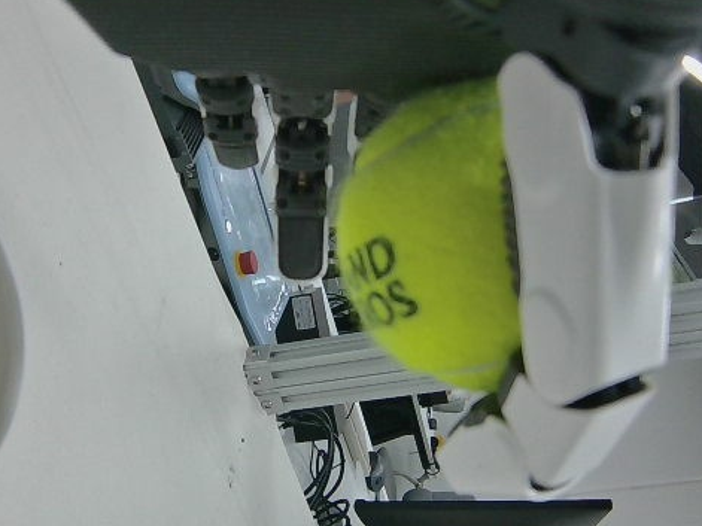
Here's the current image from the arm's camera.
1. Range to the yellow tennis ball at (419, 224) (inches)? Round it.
4 inches
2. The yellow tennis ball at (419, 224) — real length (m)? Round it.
0.04 meters
